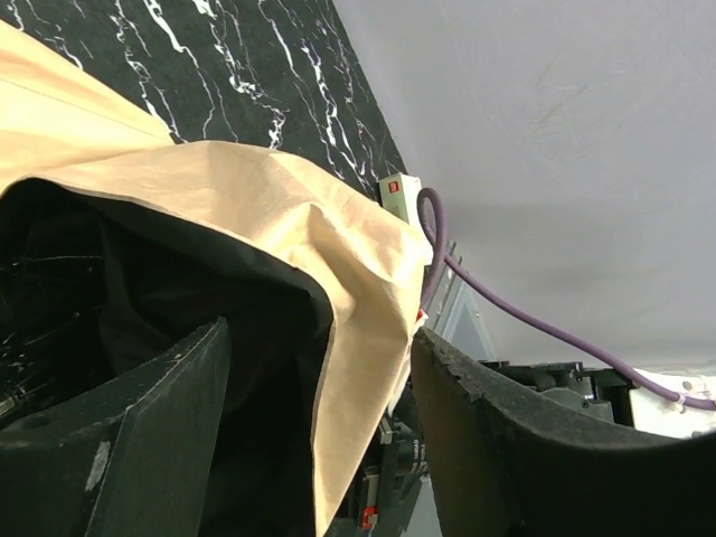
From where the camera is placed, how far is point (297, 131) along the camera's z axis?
18.79 inches

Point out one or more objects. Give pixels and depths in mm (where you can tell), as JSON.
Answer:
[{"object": "purple cable", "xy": [529, 324]}, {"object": "white power strip", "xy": [398, 192], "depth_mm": 584}]

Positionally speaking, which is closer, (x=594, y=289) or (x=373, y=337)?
(x=373, y=337)

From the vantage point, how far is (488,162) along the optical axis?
0.666 metres

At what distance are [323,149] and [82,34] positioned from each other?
259 millimetres

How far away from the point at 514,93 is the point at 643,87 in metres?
0.136

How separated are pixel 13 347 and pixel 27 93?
125 millimetres

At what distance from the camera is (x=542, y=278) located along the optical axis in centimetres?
75.1

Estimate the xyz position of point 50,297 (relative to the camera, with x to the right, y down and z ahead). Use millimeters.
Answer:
(-157, 15, 235)

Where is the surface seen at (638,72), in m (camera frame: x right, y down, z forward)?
(0.305, -0.214, 0.548)

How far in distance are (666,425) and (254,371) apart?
0.334 meters

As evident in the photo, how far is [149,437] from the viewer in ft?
0.255

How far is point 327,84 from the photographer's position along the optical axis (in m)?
0.542

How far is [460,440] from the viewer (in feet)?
0.302

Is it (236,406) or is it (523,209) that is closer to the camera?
(236,406)

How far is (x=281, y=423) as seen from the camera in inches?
7.45

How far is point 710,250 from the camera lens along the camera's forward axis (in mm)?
642
